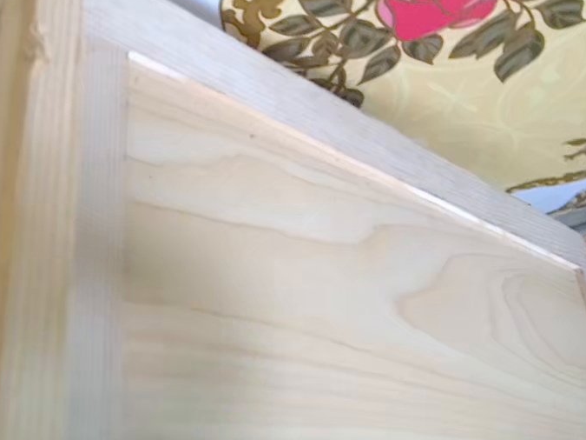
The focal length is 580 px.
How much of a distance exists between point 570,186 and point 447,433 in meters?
0.600

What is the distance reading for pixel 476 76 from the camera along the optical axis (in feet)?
1.477

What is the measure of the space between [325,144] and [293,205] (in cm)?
2.6

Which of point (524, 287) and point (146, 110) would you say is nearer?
point (146, 110)

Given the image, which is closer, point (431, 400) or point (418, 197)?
point (431, 400)

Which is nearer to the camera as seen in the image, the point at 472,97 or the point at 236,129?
the point at 236,129

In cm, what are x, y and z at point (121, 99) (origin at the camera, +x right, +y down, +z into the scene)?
(-3.8, -2.5, 12.3)

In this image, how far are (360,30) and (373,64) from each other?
0.042 m

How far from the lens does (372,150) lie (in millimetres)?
199

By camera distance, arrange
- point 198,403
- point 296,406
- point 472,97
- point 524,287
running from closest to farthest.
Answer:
point 198,403, point 296,406, point 524,287, point 472,97

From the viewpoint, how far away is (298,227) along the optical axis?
0.160 m

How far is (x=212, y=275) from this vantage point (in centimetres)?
12.9

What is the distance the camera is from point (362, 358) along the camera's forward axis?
16.4 cm

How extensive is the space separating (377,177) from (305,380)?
7.8 cm

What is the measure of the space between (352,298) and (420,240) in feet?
0.166

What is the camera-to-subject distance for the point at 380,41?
15.11 inches

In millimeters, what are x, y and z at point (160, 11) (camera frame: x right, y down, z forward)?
(-34, -49, 139)

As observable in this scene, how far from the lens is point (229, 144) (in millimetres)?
149

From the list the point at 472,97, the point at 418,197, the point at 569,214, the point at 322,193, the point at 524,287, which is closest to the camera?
the point at 322,193

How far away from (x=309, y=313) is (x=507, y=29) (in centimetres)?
31.4

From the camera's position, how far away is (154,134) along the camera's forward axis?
0.128 meters

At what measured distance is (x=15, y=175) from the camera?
85 millimetres

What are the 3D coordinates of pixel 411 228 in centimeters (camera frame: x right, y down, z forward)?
(3.7, 0.2, 20.9)
